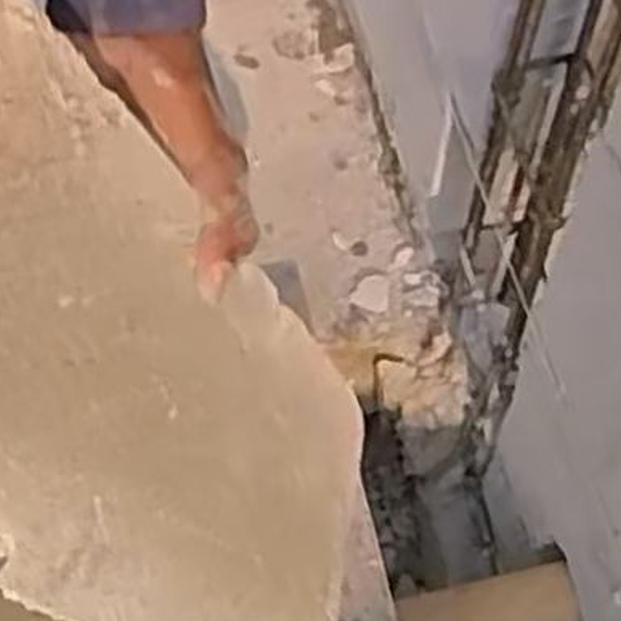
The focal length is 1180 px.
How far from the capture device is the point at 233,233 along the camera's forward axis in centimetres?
50.8

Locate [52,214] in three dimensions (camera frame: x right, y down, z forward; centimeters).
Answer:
(-9.2, -3.3, 42.1)

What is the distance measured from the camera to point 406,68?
1.161 metres

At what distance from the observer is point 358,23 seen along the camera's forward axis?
1.306 meters

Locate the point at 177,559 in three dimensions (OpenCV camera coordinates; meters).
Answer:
(-0.054, 0.100, 0.464)

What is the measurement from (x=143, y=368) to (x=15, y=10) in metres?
0.137

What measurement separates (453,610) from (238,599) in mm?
452

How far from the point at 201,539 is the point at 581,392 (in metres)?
0.403

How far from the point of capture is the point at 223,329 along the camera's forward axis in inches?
20.40

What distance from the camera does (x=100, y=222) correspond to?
0.447 metres

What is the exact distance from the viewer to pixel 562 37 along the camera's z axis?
0.889m

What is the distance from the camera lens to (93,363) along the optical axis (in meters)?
0.432

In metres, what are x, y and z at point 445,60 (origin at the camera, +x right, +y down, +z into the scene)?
(0.113, -0.207, 1.031)

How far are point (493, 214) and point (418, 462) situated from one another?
29.6 centimetres

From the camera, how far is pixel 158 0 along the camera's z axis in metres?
0.509

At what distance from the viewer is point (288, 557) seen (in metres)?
0.547

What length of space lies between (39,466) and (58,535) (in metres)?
0.026
